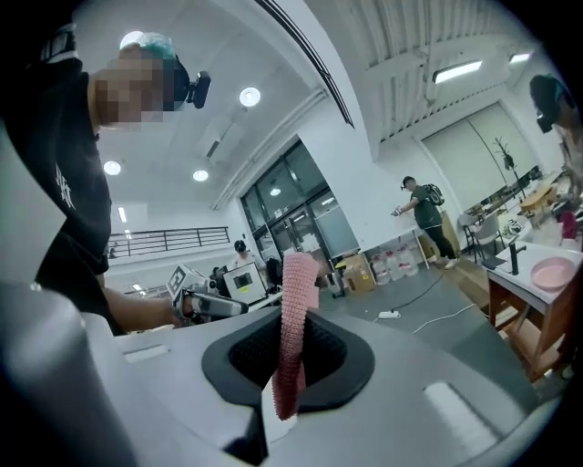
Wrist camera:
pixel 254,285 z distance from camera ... 1.654 meters.
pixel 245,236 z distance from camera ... 5.465 meters.
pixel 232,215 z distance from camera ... 5.894 meters.
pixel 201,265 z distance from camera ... 4.600 meters.
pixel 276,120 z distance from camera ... 3.796 meters.
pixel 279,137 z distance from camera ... 3.972 meters.
